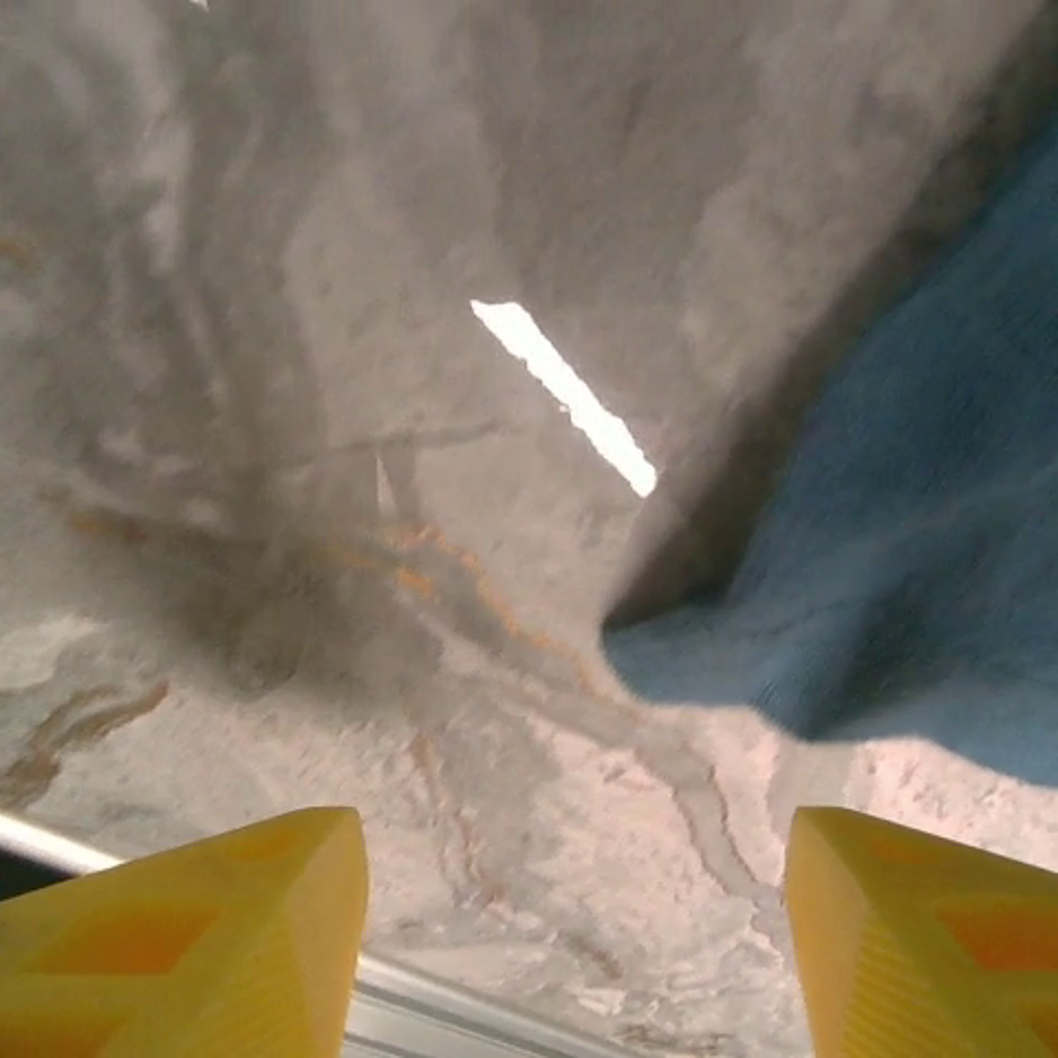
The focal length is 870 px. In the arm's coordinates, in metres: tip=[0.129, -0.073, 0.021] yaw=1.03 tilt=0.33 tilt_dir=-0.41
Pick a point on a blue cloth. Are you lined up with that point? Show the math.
Blue cloth: pixel (999, 563)
Where the gripper would land: (568, 728)
Error right in the picture ≈ 0.042 m
Error up in the picture ≈ 0.030 m
Picture right, in the arm's axes = (cos(yaw), sin(yaw)) = (cos(1.03), sin(1.03)) = (0.515, 0.857)
Picture up, in the arm's axes = (-sin(yaw), cos(yaw)) = (-0.857, 0.515)
Move = error right * picture right + error up * picture up = 0.042 * (0.515, 0.857) + 0.030 * (-0.857, 0.515) = (-0.004, 0.051) m
Target = tip + move = (0.129, -0.073) + (-0.004, 0.051) = (0.125, -0.022) m
Distance to move = sqrt((-0.004)^2 + 0.051^2) = 0.051 m
Lined up (within 0.02 m)? 0.051 >= 0.02, so no
